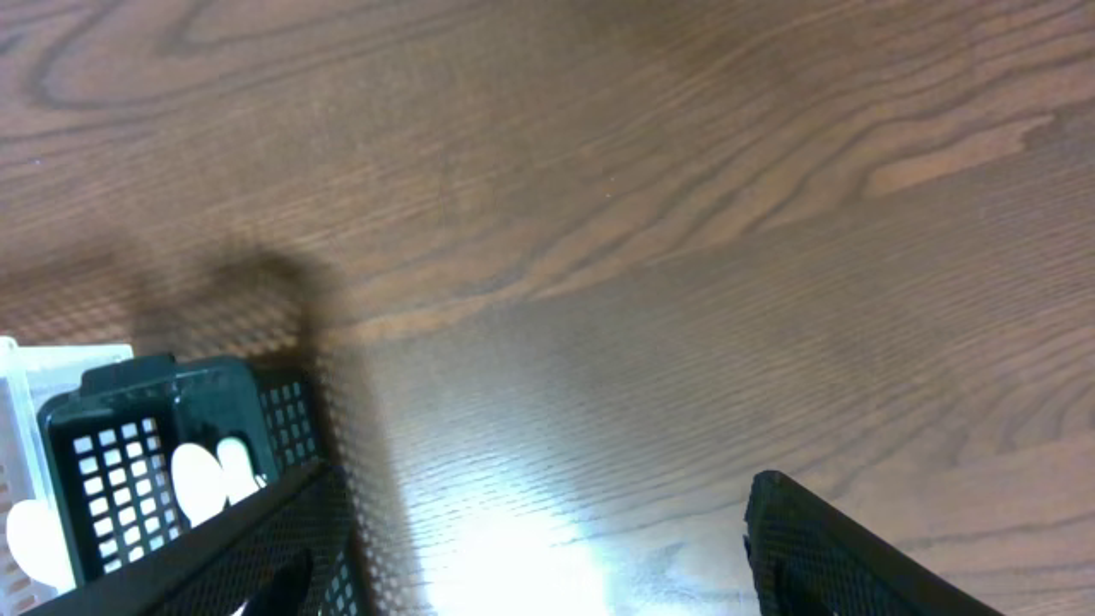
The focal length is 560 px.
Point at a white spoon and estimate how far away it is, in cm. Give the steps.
Pixel: (195, 469)
Edge pixels: (175, 489), (222, 474)
Span in pixels = √((222 − 175)² + (489 − 474)²) = 49 px
Actual span ≈ 3.2 cm
Distance = focal length × actual span / span in pixels = 560 × 3.2 / 49 = 36.6 cm
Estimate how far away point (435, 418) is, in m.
0.38
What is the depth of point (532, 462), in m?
0.37
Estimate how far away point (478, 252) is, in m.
0.37
